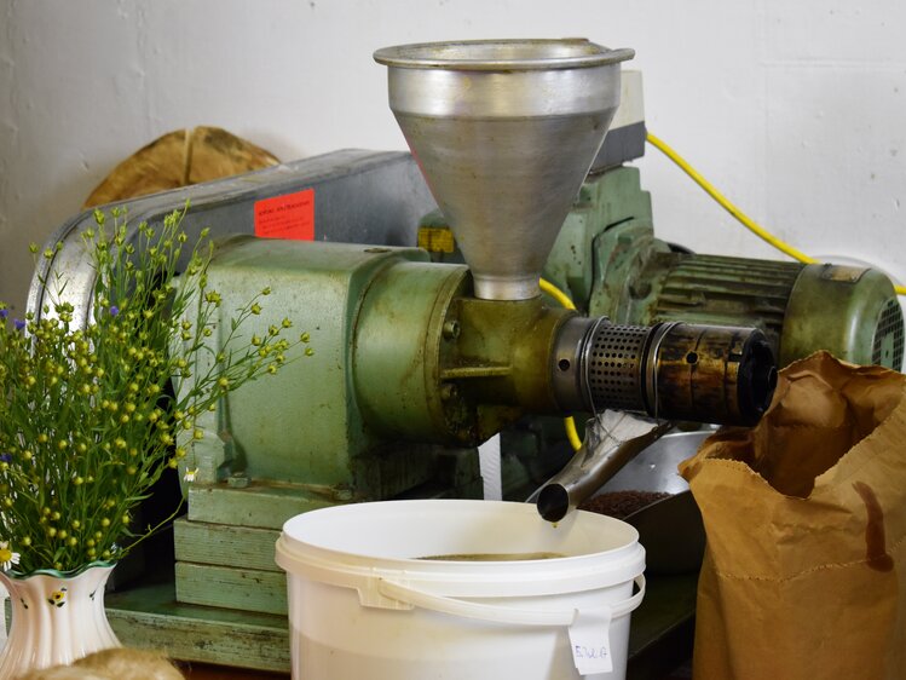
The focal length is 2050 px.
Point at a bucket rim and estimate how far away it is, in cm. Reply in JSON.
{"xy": [461, 571], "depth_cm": 154.0}
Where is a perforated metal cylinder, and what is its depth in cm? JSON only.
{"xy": [665, 370], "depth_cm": 176.0}
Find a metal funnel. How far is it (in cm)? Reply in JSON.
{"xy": [505, 143], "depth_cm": 172.2}
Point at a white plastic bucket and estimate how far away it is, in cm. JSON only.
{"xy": [459, 598], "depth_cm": 154.2}
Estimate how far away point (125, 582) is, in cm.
194.7
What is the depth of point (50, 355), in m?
1.581
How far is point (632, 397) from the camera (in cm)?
178.3
